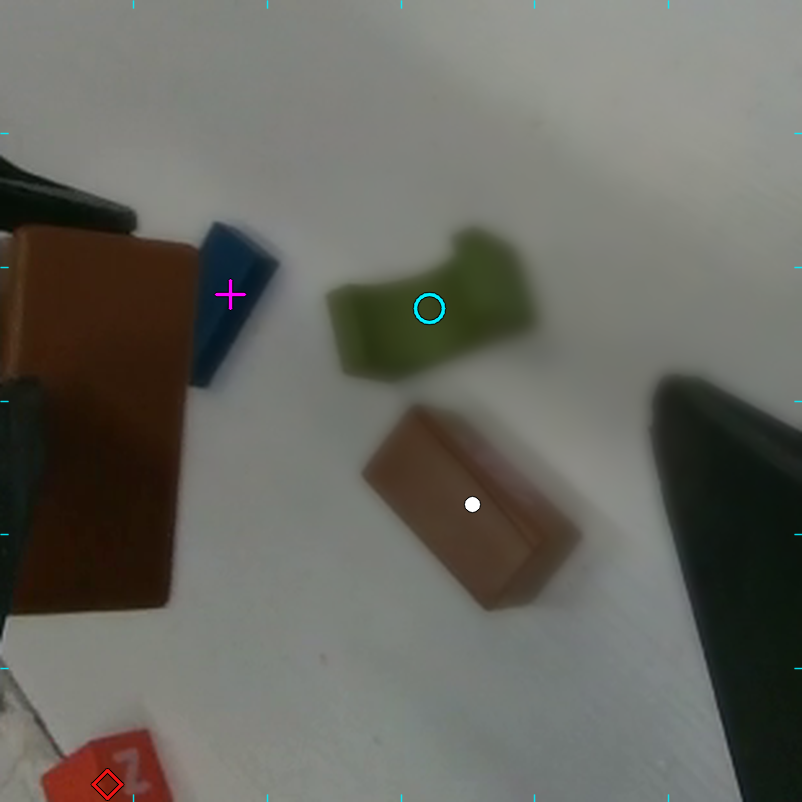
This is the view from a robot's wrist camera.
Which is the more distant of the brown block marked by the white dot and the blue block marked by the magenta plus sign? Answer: the blue block
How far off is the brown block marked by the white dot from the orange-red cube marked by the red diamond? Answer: approx. 6.9 inches
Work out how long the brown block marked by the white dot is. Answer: approx. 2.5 inches
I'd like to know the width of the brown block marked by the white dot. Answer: approx. 1.4 inches
